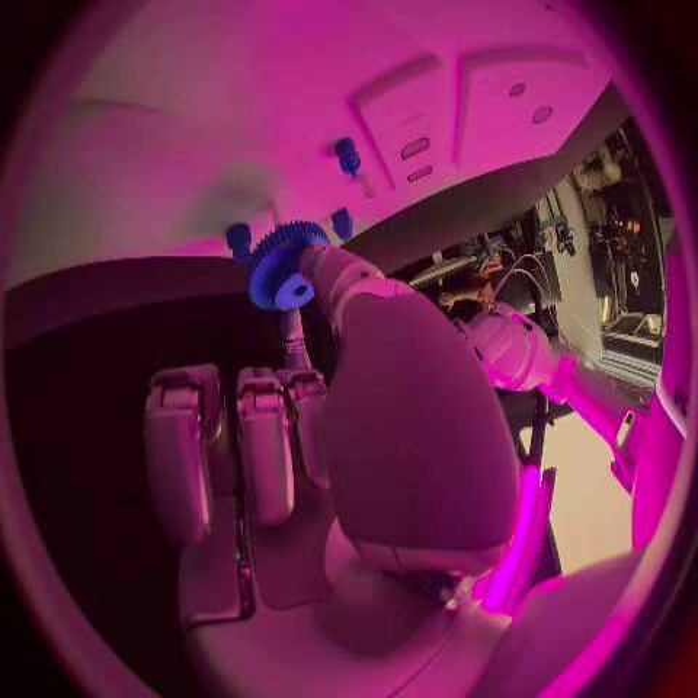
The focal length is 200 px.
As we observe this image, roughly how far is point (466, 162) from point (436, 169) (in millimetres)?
36

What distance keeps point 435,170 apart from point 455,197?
11.4cm

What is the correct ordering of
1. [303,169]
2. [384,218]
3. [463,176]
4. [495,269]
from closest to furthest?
[303,169]
[463,176]
[384,218]
[495,269]

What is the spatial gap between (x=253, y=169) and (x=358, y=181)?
94mm

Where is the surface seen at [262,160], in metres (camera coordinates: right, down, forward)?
(-0.051, -0.095, 0.097)

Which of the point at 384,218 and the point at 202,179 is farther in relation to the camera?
the point at 384,218

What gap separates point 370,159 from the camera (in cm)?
13.0

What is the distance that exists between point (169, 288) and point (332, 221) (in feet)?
0.646

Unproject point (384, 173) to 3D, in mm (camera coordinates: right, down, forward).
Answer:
(38, -129, 152)

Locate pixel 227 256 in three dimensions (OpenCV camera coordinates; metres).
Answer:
(-0.125, -0.080, 0.183)

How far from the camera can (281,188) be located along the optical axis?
0.129 m

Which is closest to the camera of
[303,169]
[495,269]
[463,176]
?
[303,169]

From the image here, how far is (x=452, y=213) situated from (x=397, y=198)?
0.167 meters

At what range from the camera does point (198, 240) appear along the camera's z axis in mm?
135

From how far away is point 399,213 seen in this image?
24.3 centimetres

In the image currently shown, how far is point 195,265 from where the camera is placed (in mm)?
164

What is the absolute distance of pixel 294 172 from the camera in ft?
0.389

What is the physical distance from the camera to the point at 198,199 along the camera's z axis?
98mm

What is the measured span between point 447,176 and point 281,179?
17.8 cm

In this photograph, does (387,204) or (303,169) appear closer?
(303,169)

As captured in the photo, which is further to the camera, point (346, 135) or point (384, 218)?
point (384, 218)

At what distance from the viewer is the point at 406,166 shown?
141mm

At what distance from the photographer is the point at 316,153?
109mm
